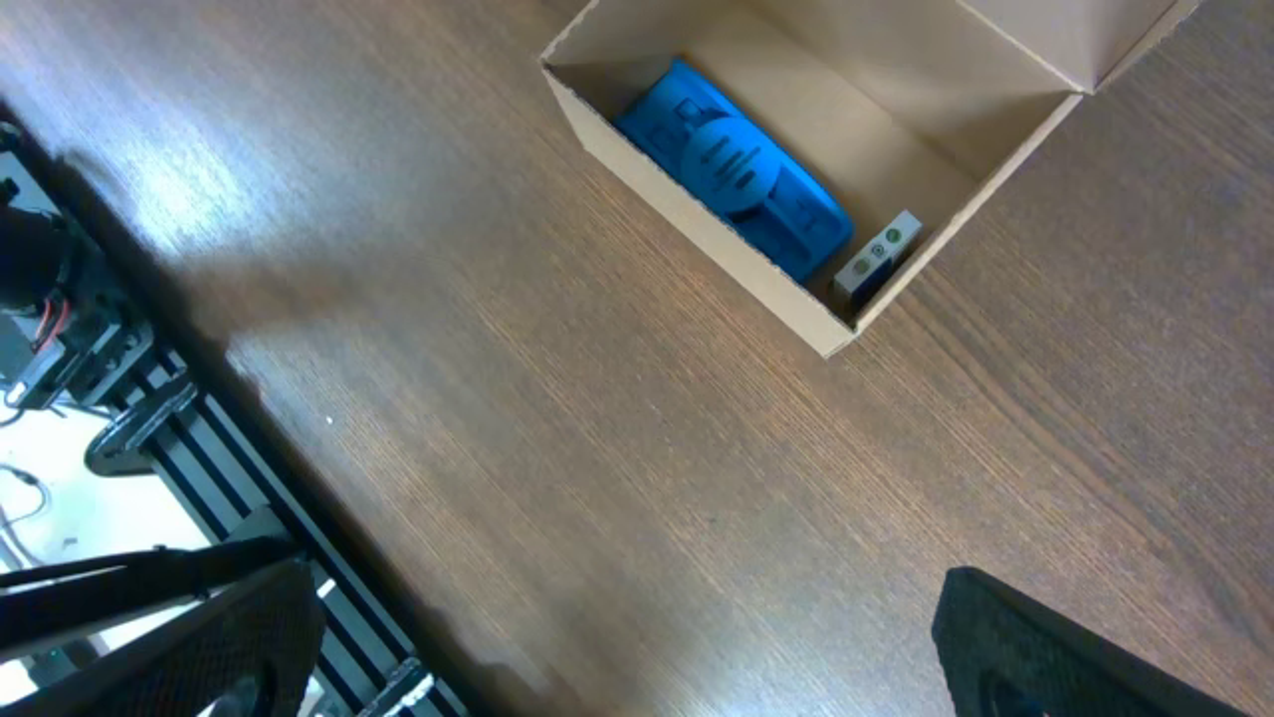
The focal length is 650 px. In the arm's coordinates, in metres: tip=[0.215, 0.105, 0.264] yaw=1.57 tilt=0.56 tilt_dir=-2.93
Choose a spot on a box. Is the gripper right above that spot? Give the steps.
Box: at (908, 92)
Spot straight below the gripper: (697, 473)
Offset right in the image ≈ 0.116 m
Offset up in the image ≈ 0.205 m
Image right, in the arm's axes = (cos(yaw), sin(yaw)) = (cos(1.57), sin(1.57)) = (0.001, 1.000)
Image up, in the arm's axes = (-sin(yaw), cos(yaw)) = (-1.000, 0.001)
Move = offset right × image right + offset up × image up = 0.116 × (0.001, 1.000) + 0.205 × (-1.000, 0.001) = (-0.205, 0.116) m
Goal = tip + move = (0.215, 0.105) + (-0.205, 0.116) = (0.010, 0.221) m
Length of the move = √((-0.205)² + 0.116²) = 0.236 m
Lined up (within 0.02 m)? 0.236 ≥ 0.02, so no
